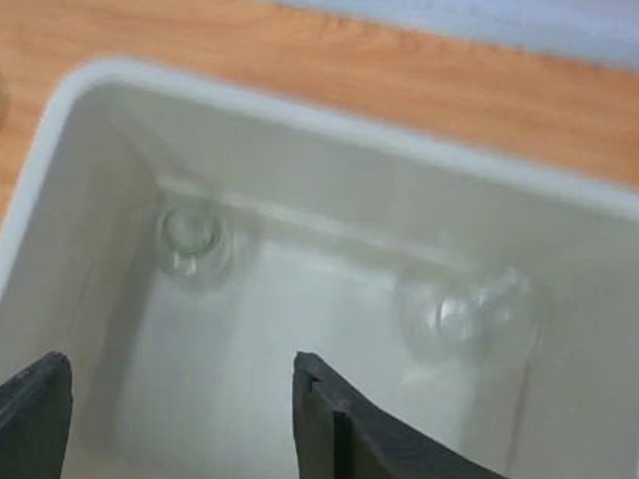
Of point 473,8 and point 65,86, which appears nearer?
point 65,86

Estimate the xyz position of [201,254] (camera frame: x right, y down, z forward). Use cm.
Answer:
(-7.5, 0.9, 41.5)

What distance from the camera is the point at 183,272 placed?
0.416 m

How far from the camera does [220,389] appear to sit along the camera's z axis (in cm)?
40.1

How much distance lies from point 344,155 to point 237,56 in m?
0.187

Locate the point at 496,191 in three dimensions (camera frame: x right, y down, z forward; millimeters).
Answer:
(77, -21, 313)

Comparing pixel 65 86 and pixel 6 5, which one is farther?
pixel 6 5

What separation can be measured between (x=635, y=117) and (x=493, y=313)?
17.9 cm

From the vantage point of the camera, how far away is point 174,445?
38.7cm

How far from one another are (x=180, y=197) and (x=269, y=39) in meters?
0.146

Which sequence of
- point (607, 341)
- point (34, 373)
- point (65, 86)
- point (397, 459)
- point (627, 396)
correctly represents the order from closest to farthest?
point (397, 459)
point (34, 373)
point (65, 86)
point (627, 396)
point (607, 341)

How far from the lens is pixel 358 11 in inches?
19.28

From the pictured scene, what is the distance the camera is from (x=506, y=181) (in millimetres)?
305

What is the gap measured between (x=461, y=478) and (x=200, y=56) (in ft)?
1.390

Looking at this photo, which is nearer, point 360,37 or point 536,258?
point 536,258

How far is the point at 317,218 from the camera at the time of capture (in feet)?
1.280

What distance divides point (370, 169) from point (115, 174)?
0.424 ft

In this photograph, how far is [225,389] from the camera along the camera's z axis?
401 millimetres

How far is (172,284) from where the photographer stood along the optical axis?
1.357 ft

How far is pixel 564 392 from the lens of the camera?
37.3 centimetres

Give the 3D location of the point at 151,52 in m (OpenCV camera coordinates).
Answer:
(-0.118, -0.130, 0.456)

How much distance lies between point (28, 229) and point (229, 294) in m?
0.168

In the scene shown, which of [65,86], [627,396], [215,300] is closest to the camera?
[65,86]
